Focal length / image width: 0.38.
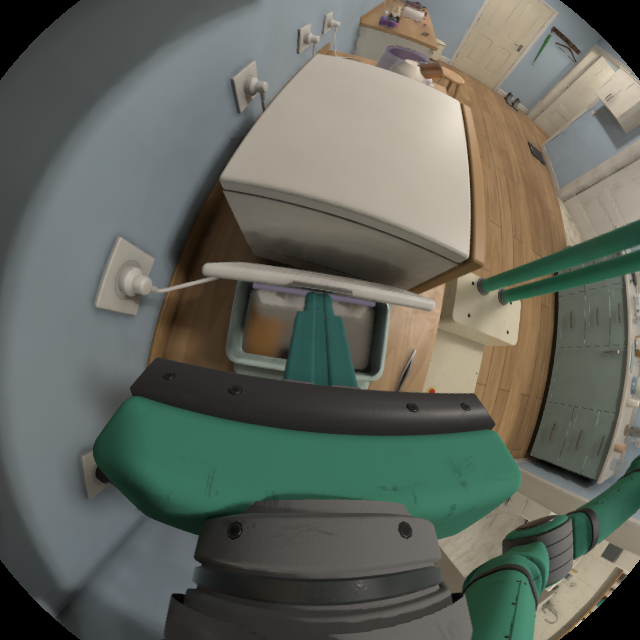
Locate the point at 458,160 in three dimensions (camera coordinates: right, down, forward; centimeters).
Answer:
(16.4, -18.9, 20.9)

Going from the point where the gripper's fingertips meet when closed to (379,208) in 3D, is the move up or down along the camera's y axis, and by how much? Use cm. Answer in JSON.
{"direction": "up", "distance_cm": 8.5}

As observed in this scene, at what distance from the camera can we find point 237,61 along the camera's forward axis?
0.21 metres

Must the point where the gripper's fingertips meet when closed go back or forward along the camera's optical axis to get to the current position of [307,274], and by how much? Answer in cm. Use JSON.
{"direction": "forward", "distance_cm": 2.1}

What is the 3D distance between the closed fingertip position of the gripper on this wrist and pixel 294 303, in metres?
0.16

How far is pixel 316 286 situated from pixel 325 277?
0.132 ft

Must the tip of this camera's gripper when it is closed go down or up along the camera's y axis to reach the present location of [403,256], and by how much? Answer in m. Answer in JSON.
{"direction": "up", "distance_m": 0.056}

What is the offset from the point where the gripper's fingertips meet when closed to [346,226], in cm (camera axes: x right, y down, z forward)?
(2.8, -7.7, 1.0)

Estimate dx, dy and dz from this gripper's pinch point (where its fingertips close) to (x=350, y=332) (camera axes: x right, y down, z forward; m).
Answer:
(0.049, 0.031, 0.158)

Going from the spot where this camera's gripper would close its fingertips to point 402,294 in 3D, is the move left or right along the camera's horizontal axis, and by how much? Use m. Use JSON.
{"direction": "right", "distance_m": 0.077}

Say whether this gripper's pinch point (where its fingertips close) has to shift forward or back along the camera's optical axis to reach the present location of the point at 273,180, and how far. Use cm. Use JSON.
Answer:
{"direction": "back", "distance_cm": 2.4}

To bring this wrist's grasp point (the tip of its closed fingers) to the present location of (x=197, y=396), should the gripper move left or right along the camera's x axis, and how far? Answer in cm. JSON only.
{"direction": "left", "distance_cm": 3.4}

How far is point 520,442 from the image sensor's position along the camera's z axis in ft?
4.19

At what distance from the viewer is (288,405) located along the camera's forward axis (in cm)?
6.8

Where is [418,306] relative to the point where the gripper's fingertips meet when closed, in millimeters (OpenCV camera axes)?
(93, 0, 2)

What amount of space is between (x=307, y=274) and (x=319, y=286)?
0.04 m

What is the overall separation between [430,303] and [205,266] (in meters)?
0.21

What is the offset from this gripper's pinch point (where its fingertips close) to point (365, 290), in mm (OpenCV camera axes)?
(42, -13, -4)

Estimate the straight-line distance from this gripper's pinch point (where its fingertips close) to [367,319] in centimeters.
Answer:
18.0

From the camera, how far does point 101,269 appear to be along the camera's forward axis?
185 mm
